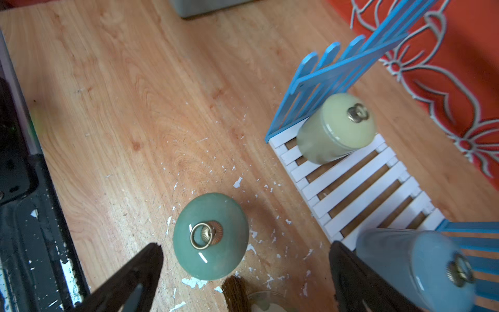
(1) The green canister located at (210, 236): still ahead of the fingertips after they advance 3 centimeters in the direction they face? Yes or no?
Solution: Yes.
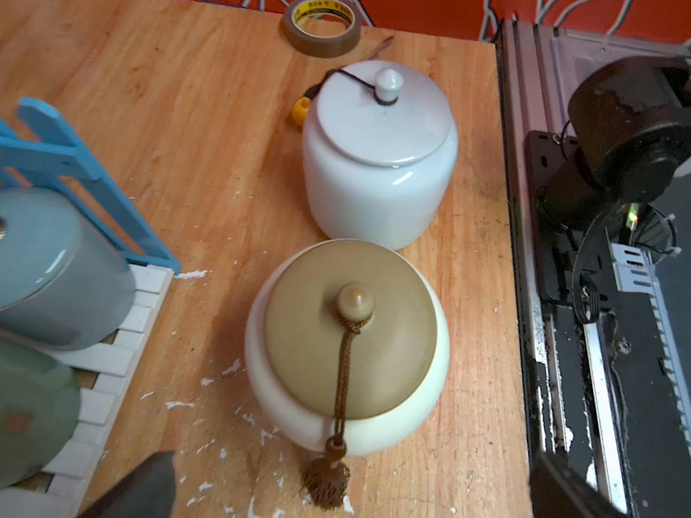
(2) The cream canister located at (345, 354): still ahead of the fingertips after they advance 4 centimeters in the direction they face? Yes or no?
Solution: Yes.
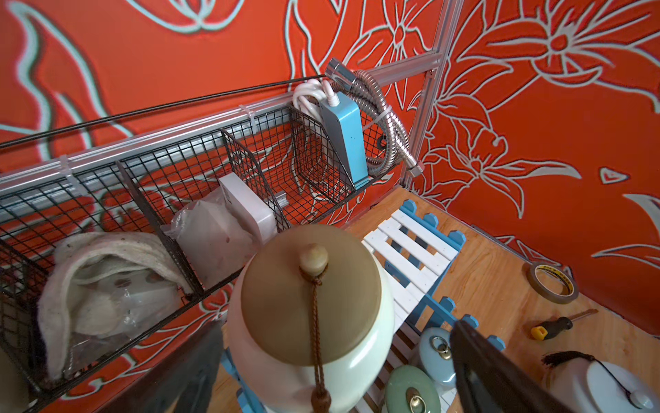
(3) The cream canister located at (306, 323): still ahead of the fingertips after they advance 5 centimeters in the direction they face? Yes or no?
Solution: No.
